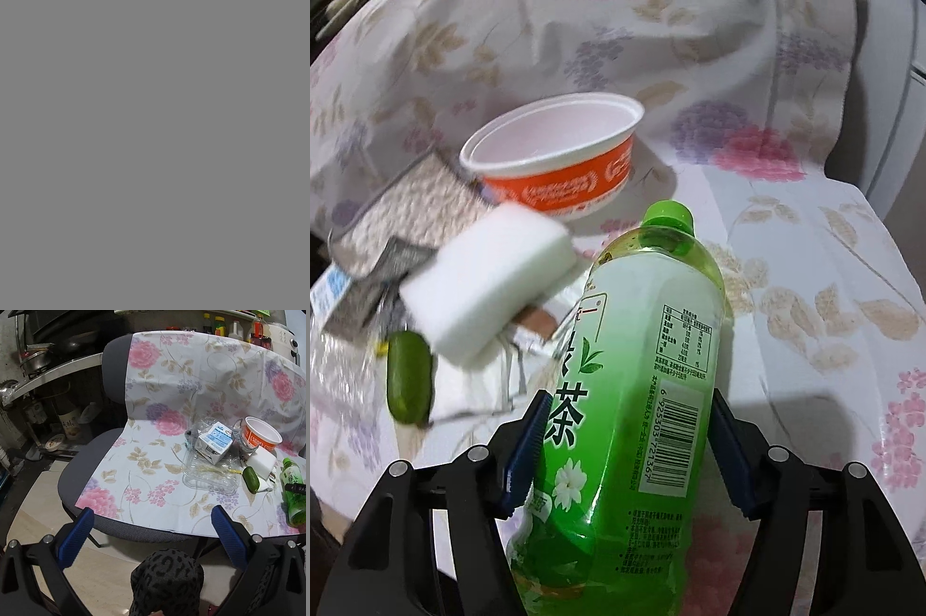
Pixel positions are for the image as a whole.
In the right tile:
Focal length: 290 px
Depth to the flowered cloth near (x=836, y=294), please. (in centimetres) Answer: 14.6 cm
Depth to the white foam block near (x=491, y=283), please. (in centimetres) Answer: 14.0 cm
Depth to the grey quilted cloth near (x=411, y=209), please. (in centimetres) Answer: 17.7 cm
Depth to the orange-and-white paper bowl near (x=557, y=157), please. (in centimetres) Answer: 15.5 cm
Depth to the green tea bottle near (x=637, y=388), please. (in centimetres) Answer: 8.5 cm
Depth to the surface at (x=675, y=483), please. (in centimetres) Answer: 7.6 cm
